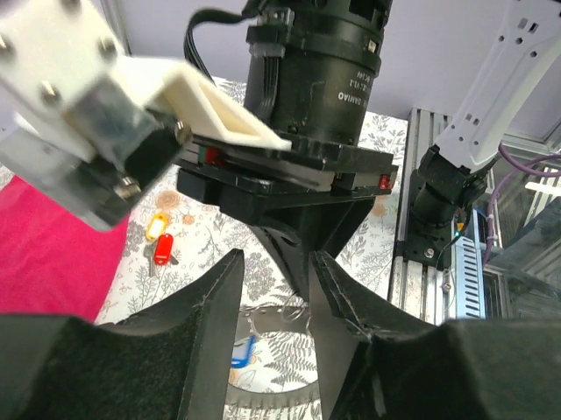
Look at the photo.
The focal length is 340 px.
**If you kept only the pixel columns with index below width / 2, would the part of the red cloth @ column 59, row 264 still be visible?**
yes

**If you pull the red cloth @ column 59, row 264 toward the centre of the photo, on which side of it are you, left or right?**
right

